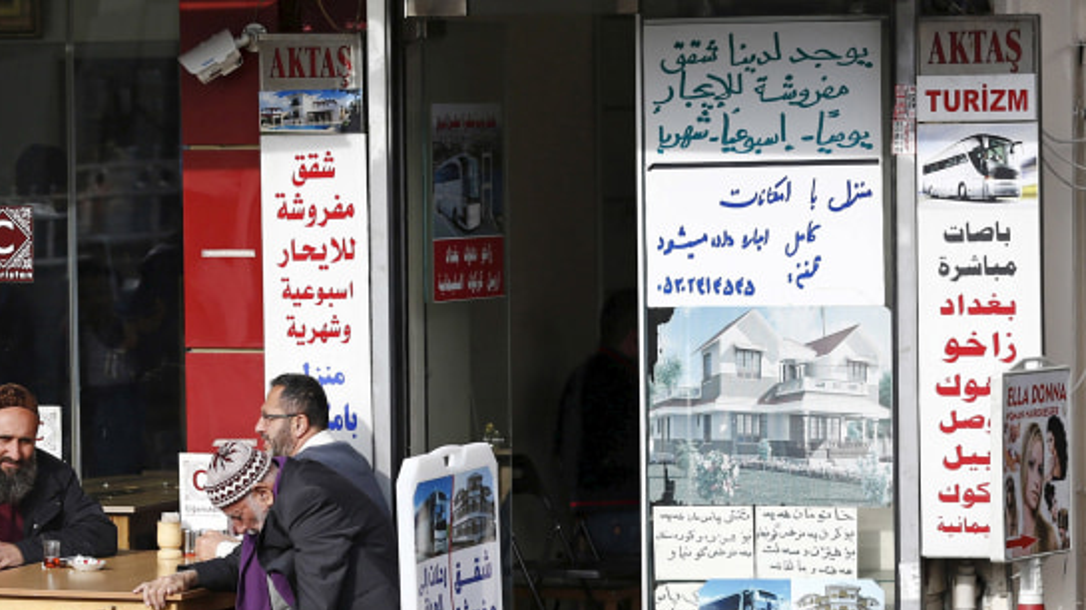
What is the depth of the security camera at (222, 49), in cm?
1853.4
